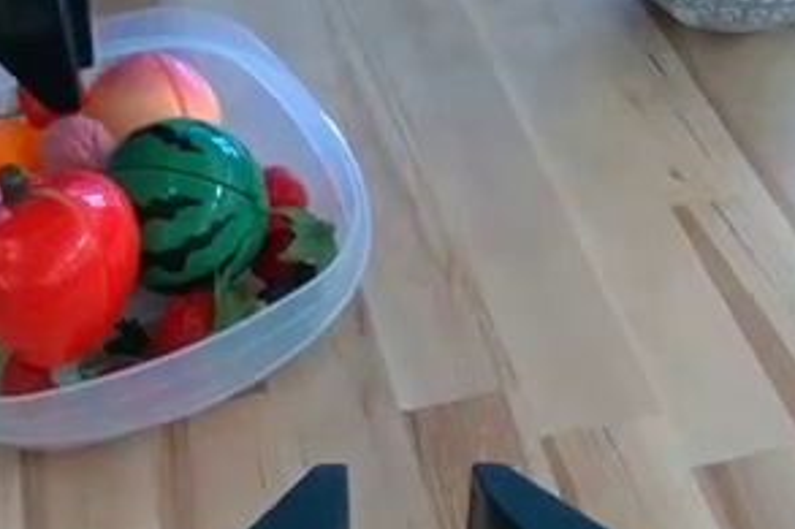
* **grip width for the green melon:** 4.3 centimetres.
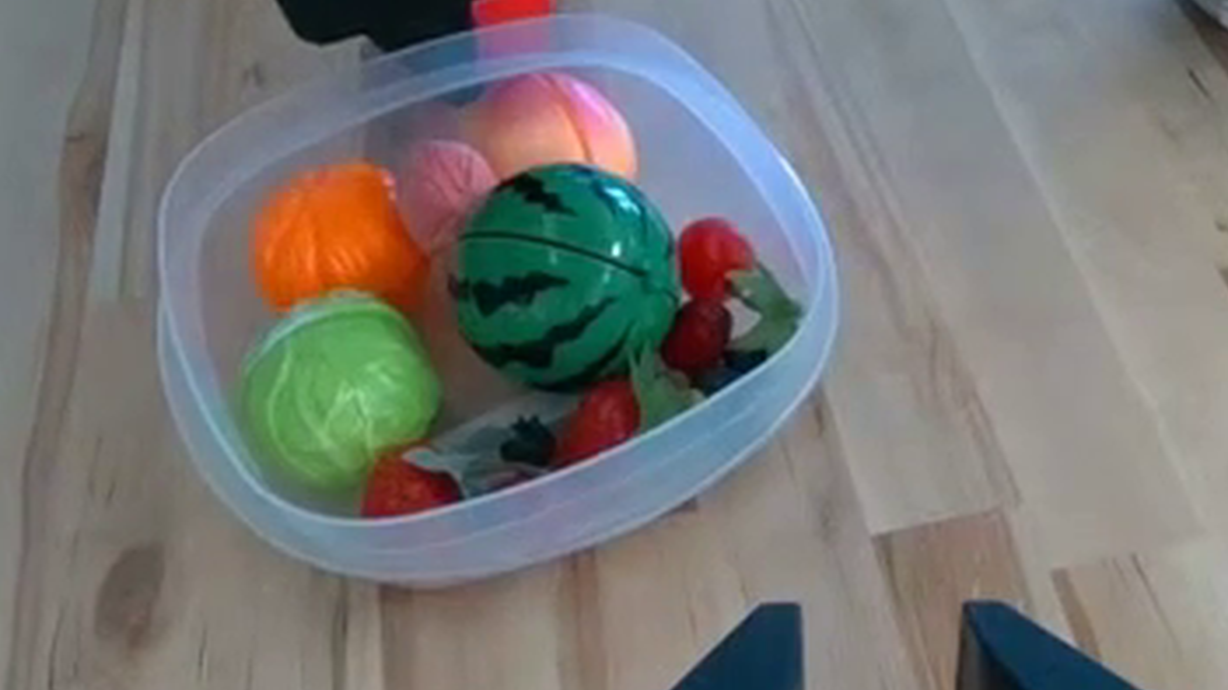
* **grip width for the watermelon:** 5.6 centimetres.
